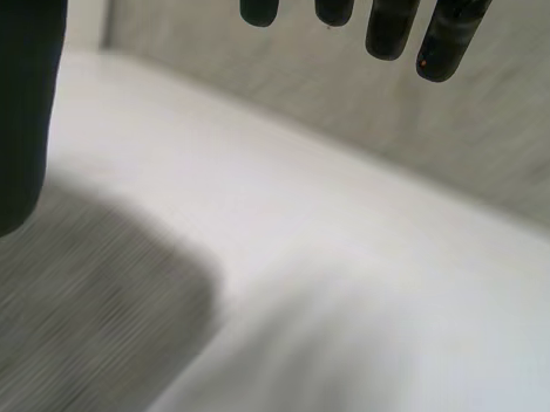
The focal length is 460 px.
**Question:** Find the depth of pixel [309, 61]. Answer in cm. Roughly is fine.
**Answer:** 69

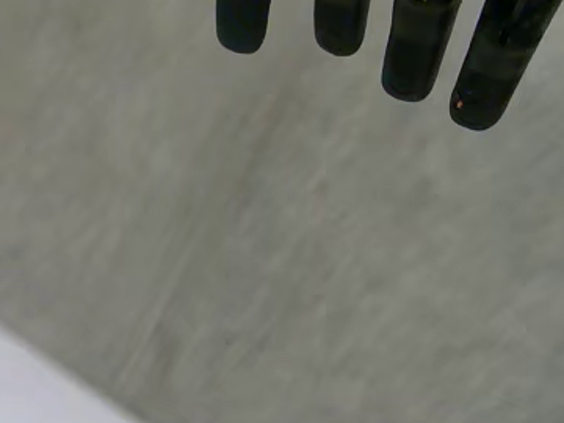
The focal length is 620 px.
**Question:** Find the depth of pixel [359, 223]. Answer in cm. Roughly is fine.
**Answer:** 68

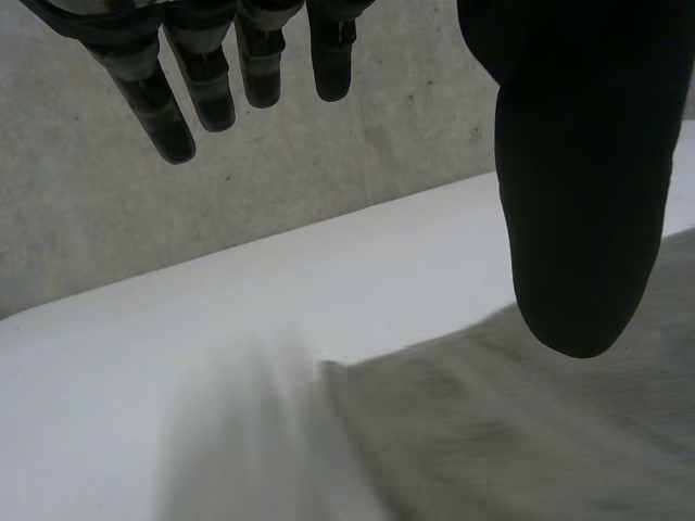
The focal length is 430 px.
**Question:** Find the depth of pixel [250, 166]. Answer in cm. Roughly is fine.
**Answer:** 62

